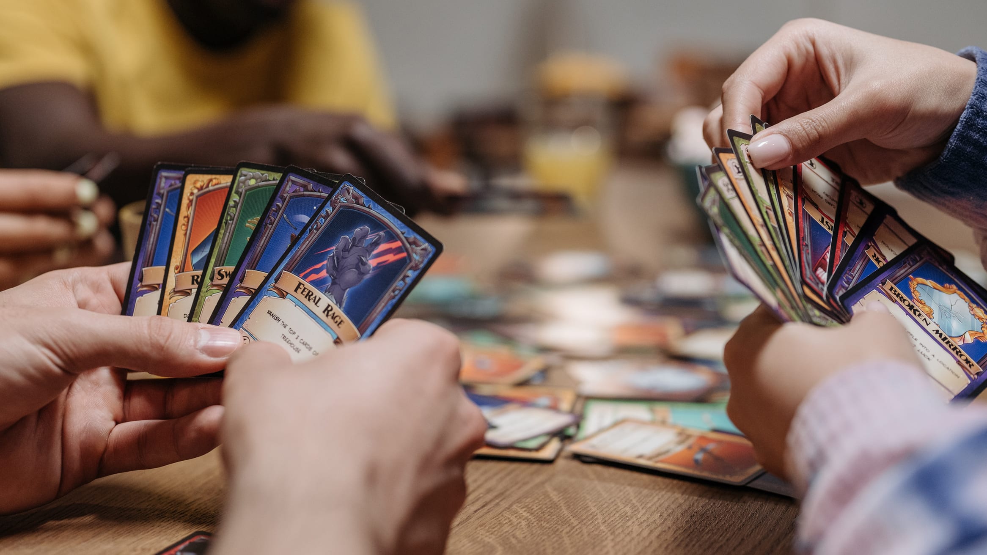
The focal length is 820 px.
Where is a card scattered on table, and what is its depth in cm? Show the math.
Pixel: (673, 451)
Edges: (573, 443), (762, 469)
Size in the image = sqrt((762 - 573)^2 + (469 - 443)^2) = 191 px
Actual size ≈ 9.8 cm
Depth = focal length * actual size / size in the image = 820 * 9.8 / 191 = 42.1 cm
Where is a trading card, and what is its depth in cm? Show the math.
Pixel: (338, 275)
Edges: (245, 340), (407, 217)
Size in the image = sqrt((407 - 245)^2 + (340 - 217)^2) = 203 px
Actual size ≈ 9.0 cm
Depth = focal length * actual size / size in the image = 820 * 9.0 / 203 = 36.4 cm
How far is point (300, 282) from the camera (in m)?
0.364
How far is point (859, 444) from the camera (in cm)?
25.8
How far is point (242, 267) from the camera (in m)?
0.371
